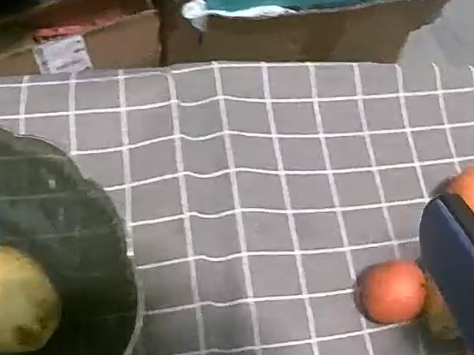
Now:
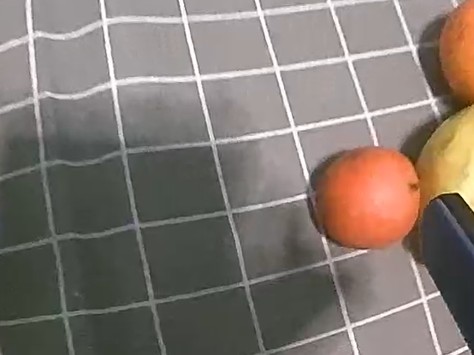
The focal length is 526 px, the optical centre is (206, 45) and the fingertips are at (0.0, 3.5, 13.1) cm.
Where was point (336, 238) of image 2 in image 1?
[371, 317]
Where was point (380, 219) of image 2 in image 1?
[401, 303]
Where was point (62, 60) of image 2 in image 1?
[202, 191]
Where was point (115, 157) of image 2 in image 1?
[238, 257]
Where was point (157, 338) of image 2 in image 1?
out of view
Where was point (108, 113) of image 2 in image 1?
[233, 228]
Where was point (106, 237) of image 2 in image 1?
[230, 306]
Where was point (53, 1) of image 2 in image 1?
[194, 150]
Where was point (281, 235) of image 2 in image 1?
[337, 313]
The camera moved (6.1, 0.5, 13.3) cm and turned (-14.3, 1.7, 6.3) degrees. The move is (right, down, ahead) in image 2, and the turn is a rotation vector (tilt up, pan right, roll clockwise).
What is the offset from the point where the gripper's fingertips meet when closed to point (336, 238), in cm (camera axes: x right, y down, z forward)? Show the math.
Same point in image 1: (371, 317)
Lens distortion: too large to triangulate
Depth by eye ≈ 20.3 cm
Right of the camera ≈ 5.4 cm
Down from the camera ≈ 8.0 cm
Offset = (right, down, depth) - fingertips = (5.4, 8.0, 20.3) - (0.0, 3.5, 13.1) = (5.4, 4.5, 7.2) cm
Between the fingers? no
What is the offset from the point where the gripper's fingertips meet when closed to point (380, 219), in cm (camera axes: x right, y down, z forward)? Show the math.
Same point in image 1: (401, 303)
Lens distortion: too large to triangulate
Depth by eye ≈ 19.1 cm
Right of the camera ≈ 6.9 cm
Down from the camera ≈ 6.8 cm
Offset = (right, down, depth) - fingertips = (6.9, 6.8, 19.1) - (0.0, 3.5, 13.1) = (6.9, 3.3, 6.0) cm
Between the fingers? no
